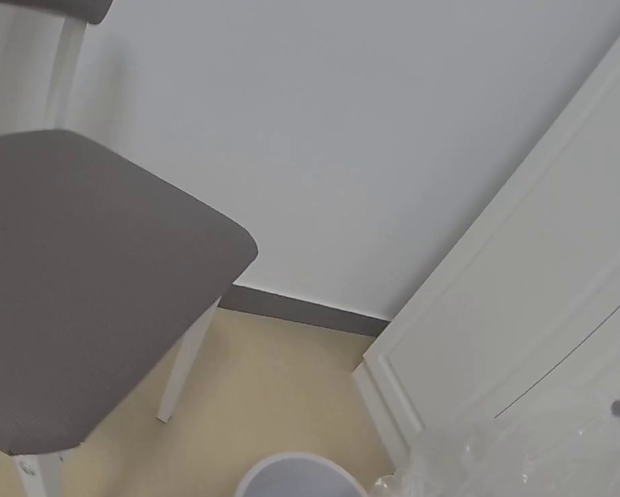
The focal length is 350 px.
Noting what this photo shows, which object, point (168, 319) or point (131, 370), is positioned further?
point (168, 319)

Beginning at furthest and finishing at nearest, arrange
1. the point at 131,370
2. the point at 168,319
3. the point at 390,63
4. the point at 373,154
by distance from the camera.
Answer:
the point at 373,154, the point at 390,63, the point at 168,319, the point at 131,370

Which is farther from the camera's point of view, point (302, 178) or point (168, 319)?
point (302, 178)

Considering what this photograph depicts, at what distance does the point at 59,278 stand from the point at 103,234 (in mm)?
79

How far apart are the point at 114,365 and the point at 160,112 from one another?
2.057 feet

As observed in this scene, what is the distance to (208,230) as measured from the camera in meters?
0.43

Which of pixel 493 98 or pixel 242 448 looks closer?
pixel 242 448

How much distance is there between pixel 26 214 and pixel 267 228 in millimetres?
663

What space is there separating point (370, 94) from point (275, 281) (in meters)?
0.56

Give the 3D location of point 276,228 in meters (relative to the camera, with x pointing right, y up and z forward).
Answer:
(-0.088, 0.053, 0.935)

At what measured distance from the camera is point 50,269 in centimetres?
24.4

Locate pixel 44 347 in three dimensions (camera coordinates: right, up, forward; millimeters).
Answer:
(-171, -53, 187)

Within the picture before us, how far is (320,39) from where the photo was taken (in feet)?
2.33

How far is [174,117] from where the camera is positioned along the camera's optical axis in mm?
708

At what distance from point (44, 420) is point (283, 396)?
0.75 metres

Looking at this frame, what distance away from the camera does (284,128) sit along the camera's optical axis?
2.618 feet

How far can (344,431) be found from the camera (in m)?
0.83

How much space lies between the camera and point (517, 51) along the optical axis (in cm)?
81.8

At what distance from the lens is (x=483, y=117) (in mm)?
916

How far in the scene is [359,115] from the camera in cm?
82.9

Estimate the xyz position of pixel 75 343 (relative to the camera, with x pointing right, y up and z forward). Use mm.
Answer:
(-157, -55, 202)

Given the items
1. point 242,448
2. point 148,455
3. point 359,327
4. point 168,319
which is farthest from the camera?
point 359,327

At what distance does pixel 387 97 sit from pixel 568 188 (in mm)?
456
